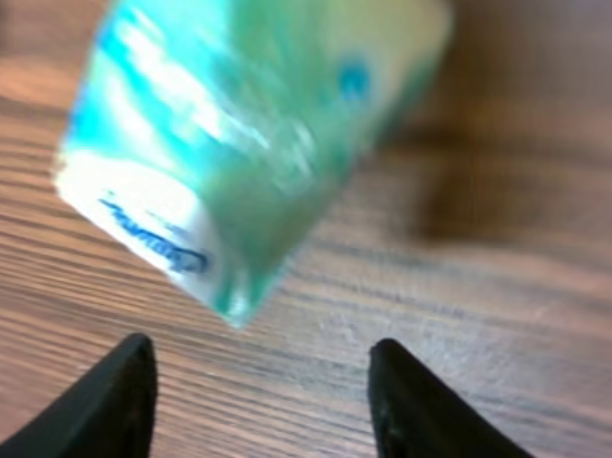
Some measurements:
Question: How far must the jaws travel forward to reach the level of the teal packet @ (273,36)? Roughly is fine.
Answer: Approx. 1 centimeter.

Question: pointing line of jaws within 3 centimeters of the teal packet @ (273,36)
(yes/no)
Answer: No.

